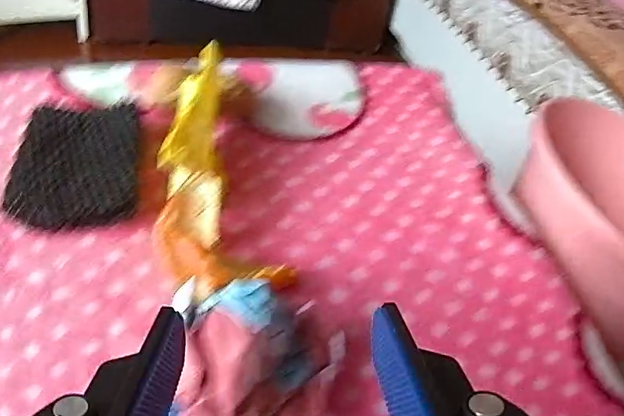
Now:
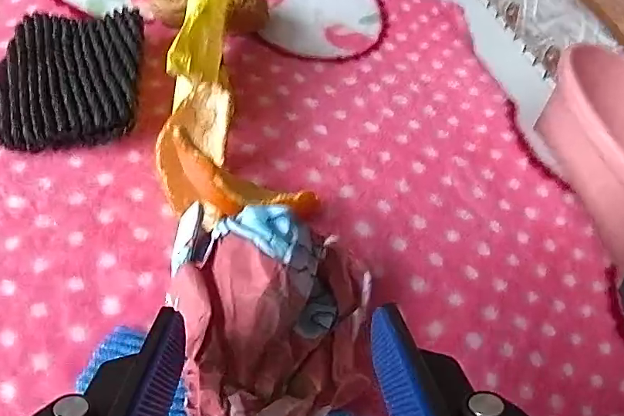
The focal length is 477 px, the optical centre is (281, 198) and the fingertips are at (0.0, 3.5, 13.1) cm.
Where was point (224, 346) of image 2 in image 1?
[211, 397]
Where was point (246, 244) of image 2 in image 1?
[232, 314]
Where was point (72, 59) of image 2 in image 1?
[81, 147]
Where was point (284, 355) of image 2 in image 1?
[263, 403]
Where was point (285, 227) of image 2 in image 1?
[266, 297]
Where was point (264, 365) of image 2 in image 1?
[245, 411]
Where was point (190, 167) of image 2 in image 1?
[185, 247]
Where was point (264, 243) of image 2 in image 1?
[247, 312]
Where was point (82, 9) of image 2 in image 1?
[88, 100]
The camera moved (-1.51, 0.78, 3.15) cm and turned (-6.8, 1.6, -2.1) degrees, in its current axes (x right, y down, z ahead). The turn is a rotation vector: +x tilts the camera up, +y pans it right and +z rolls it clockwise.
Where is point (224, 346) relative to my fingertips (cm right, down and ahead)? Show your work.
Match in image 1: (211, 397)
Lens distortion: too large to triangulate
Depth ≈ 13.2 cm
Right of the camera ≈ -1.7 cm
Down from the camera ≈ 4.2 cm
From the fingertips = (right, down, depth) - fingertips = (-1.7, 4.2, 13.2) - (0.0, 3.5, 13.1) = (-1.7, 0.7, 0.1) cm
Between the fingers? yes
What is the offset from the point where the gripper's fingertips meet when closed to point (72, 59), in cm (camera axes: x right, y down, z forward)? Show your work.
Match in image 1: (81, 147)
Lens distortion: too large to triangulate
Depth ≈ 22.9 cm
Right of the camera ≈ -11.1 cm
Down from the camera ≈ -7.4 cm
From the fingertips = (right, down, depth) - fingertips = (-11.1, -7.4, 22.9) - (0.0, 3.5, 13.1) = (-11.1, -10.9, 9.8) cm
Between the fingers? no
